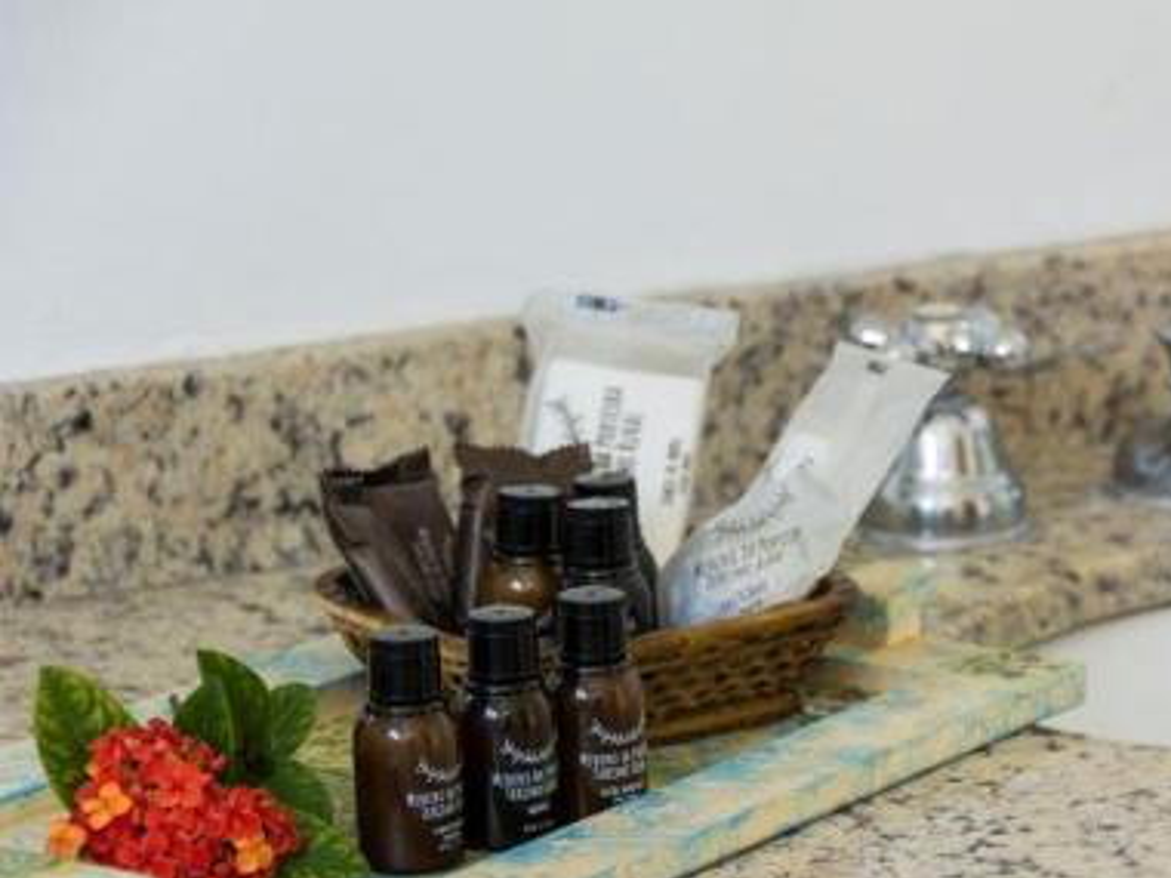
Input: 0.04 m: is the brown amenity bottle located at x=408, y=759 wider than that?
Output: no
Input: Now find how far the white paper package located at x=802, y=491 is from the brown sachet packet located at x=485, y=500. No need to be exact.
Output: 0.1 m
Input: From the camera, how far is the flower arrangement? No need to be exact.
Output: 1.3 m
